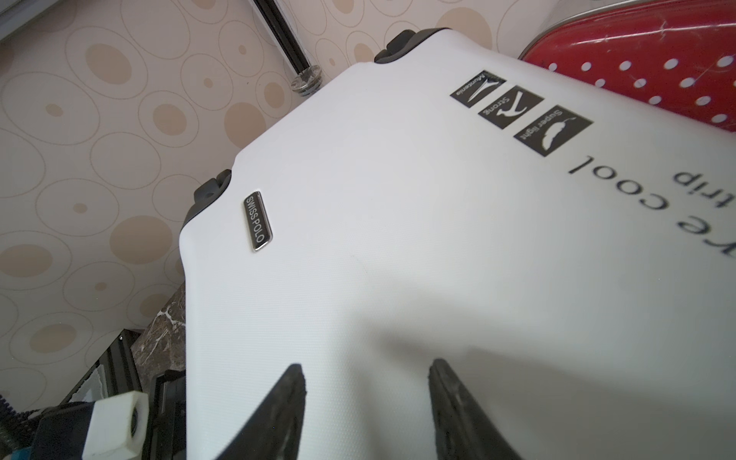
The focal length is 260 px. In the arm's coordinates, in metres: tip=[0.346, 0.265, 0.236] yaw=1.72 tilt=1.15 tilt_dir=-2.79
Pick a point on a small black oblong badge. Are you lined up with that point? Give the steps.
Small black oblong badge: pixel (259, 225)
Spot straight below the gripper: (392, 386)
Offset right in the image ~ -0.092 m
Offset up in the image ~ 0.098 m
Image right, in the arm's axes = (cos(yaw), sin(yaw)) = (cos(1.72), sin(1.72)) = (-0.149, 0.989)
Image up, in the arm's axes = (-sin(yaw), cos(yaw)) = (-0.989, -0.149)
Move = offset right * image right + offset up * image up = -0.092 * (-0.149, 0.989) + 0.098 * (-0.989, -0.149) = (-0.083, -0.106) m
New position = tip + move = (0.346, 0.265) + (-0.083, -0.106) = (0.263, 0.159) m
Distance to move = sqrt((-0.083)**2 + (-0.106)**2) = 0.135 m
Lined up (within 0.02 m)? 0.135 >= 0.02, so no
